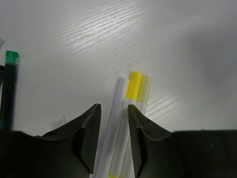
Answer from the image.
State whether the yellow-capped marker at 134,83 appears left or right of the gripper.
Right.
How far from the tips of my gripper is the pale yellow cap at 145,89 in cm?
About 4.3 cm.
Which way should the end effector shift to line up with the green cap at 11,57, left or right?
Left.
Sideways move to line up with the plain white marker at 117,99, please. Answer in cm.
Right by 0.4 cm.
